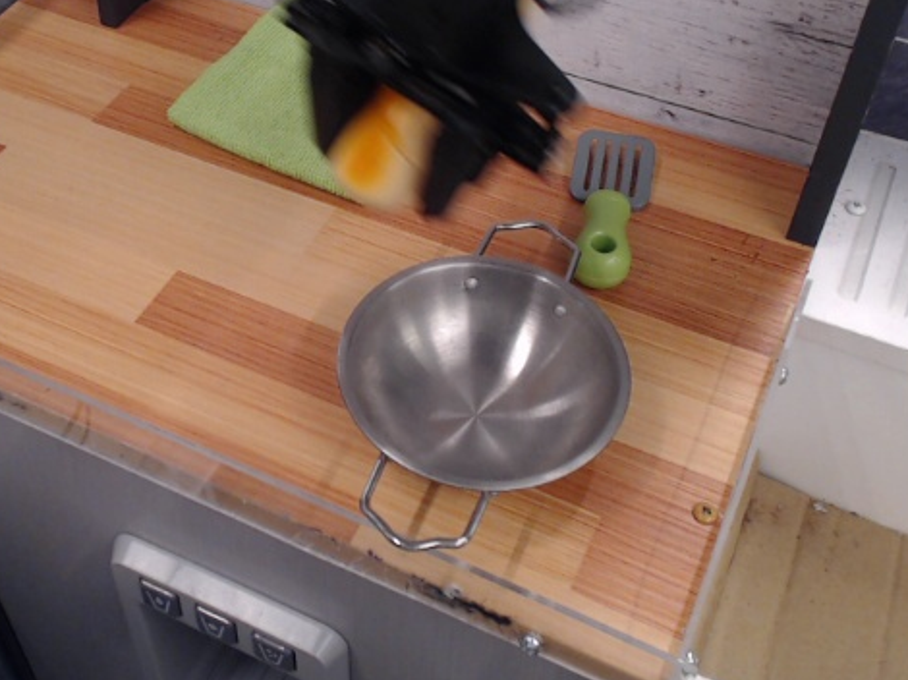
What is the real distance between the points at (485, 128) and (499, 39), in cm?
2.8
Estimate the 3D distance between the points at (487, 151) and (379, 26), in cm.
5.1
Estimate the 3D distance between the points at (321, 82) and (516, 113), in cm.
6.4
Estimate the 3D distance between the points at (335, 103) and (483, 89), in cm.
5.3
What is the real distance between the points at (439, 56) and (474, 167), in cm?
3.8
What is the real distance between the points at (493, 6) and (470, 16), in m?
0.017
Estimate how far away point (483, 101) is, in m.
0.354
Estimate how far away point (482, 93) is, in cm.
35.5
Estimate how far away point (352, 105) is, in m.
0.395
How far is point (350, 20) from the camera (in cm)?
36.8
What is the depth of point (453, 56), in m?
0.346
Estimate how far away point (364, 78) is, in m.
0.393
